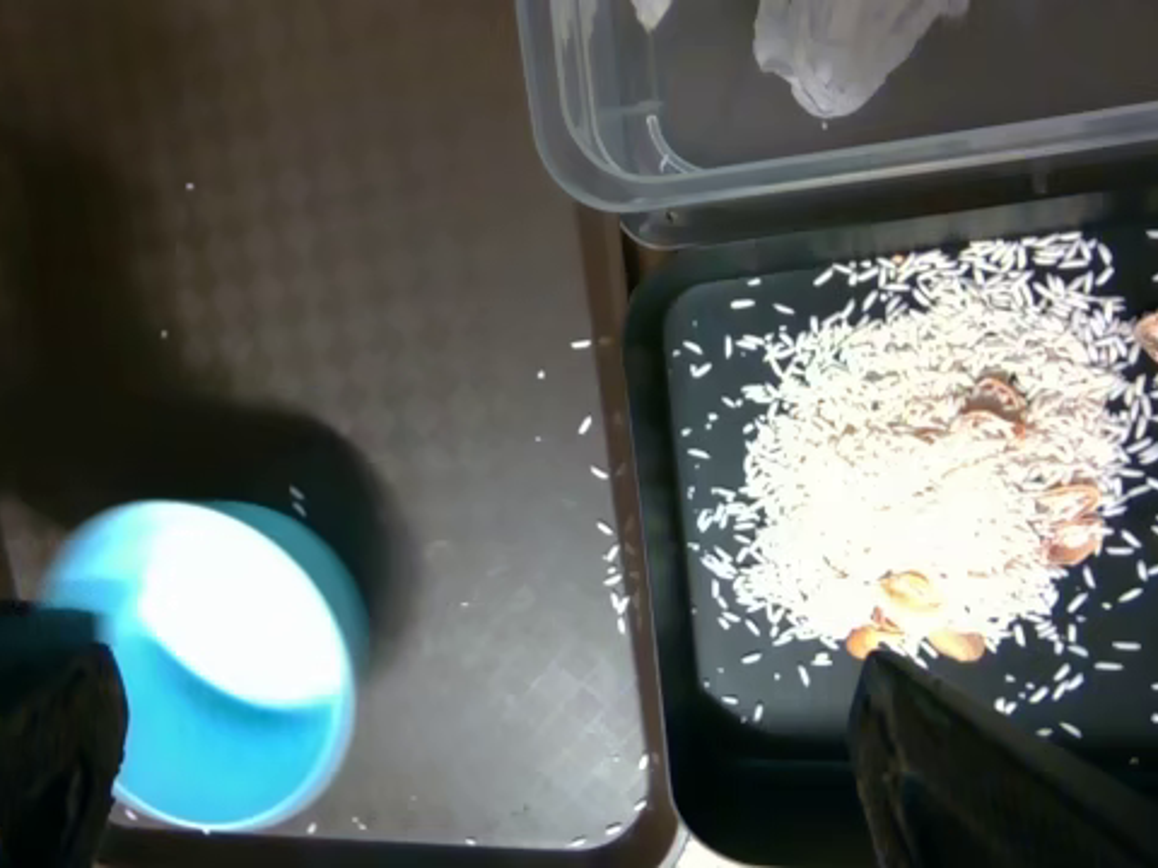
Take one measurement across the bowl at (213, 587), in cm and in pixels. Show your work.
Actual span ≈ 12.2 cm
Edges: (165, 502), (282, 818)
Span in the image = sqrt((282 - 165)^2 + (818 - 502)^2) = 337 px
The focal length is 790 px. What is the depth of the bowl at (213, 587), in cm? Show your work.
Depth = focal length * actual span / span in the image = 790 * 12.2 / 337 = 28.6 cm
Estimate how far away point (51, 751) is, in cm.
8.4
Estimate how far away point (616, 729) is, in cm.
28.0
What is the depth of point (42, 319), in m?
0.319
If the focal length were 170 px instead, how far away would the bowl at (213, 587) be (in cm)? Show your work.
Depth = focal length * actual span / span in the image = 170 * 12.2 / 337 = 6.2 cm
